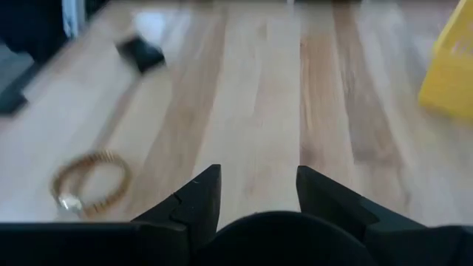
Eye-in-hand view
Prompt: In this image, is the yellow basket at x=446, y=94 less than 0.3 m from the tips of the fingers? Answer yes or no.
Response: yes

